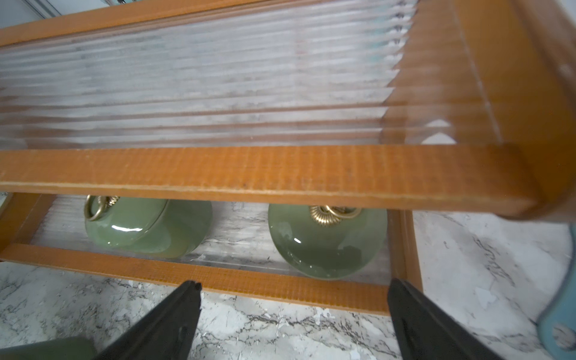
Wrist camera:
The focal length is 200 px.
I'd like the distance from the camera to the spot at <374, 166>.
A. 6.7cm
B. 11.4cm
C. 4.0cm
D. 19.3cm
A
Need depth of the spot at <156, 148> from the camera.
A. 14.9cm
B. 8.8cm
B
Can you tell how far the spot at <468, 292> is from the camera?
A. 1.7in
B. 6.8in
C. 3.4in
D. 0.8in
B
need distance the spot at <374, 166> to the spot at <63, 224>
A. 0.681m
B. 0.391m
B
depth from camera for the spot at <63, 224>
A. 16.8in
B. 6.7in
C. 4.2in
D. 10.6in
D
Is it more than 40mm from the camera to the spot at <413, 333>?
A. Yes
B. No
A
